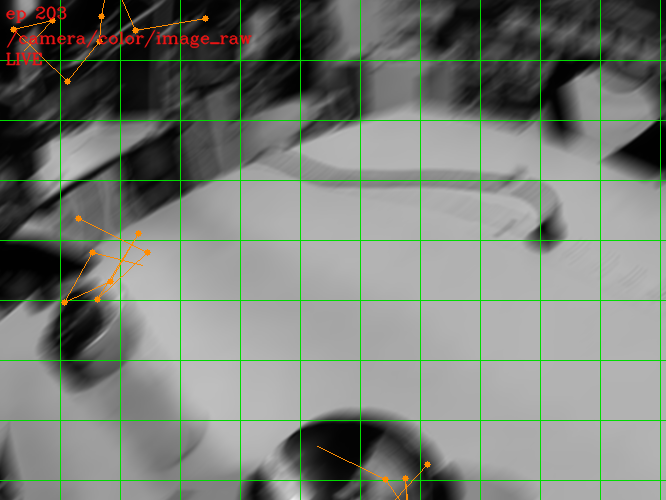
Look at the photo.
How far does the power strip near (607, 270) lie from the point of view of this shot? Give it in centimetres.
Around 33.5 cm.
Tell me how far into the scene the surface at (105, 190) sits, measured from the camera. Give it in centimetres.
Around 168.0 cm.
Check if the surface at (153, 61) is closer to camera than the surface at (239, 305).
No.
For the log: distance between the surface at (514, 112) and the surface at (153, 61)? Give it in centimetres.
Around 425.2 cm.
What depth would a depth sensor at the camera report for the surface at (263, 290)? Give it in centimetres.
Around 34.9 cm.
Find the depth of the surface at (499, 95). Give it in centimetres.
Around 384.9 cm.
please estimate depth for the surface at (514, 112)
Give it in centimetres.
Around 370.5 cm.
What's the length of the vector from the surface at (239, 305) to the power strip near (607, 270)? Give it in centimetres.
Around 41.8 cm.
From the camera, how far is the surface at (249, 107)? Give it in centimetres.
Around 204.0 cm.
